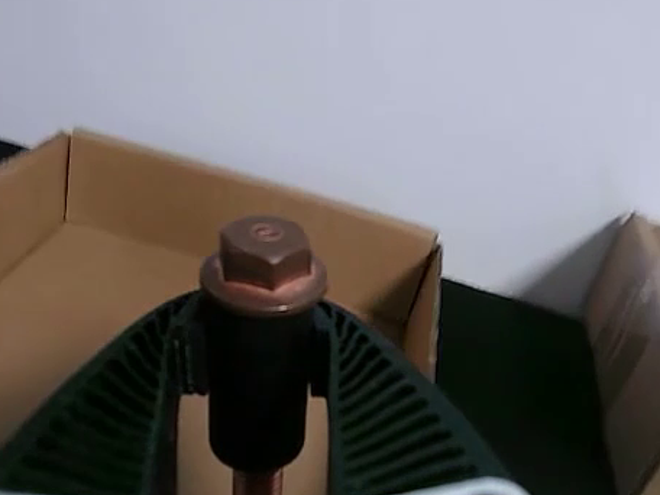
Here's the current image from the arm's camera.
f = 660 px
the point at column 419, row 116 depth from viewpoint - 288 millimetres
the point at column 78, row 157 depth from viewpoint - 270 millimetres
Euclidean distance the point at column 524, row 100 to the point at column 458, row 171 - 41 millimetres
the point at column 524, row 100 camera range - 278 millimetres
